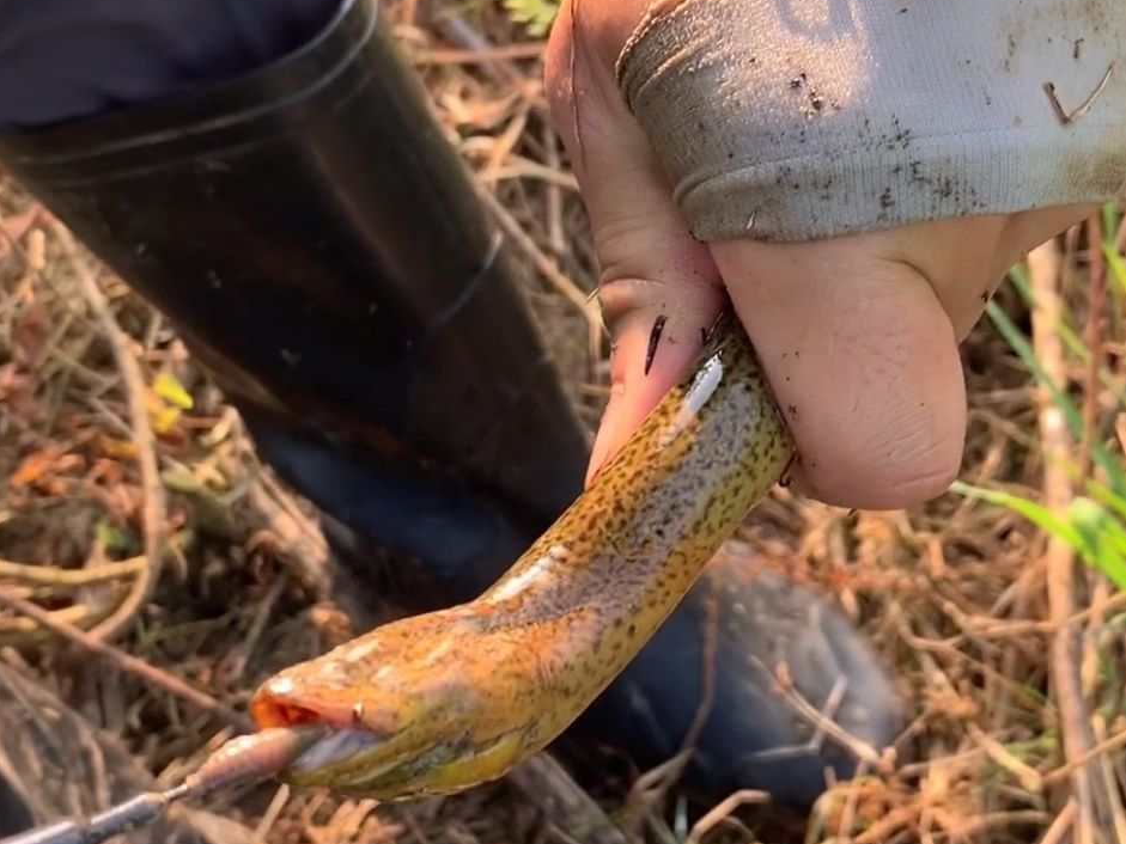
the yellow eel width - 3.8 centimeters
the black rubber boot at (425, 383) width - 9.9 centimeters
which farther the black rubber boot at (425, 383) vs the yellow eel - The black rubber boot
